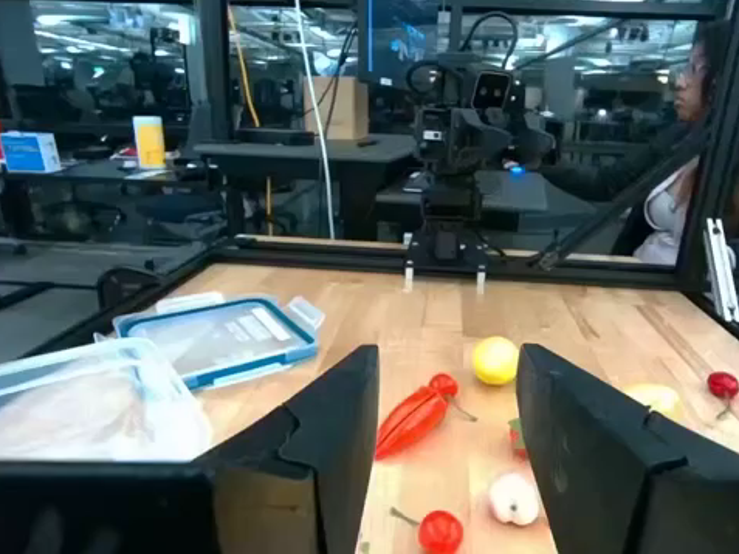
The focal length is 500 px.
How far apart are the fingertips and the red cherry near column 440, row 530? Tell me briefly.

roughly 21.4 centimetres

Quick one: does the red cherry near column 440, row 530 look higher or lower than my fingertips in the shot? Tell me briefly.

In the shot, the red cherry near column 440, row 530 appears lower than the fingertips.

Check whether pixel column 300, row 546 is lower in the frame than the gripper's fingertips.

yes

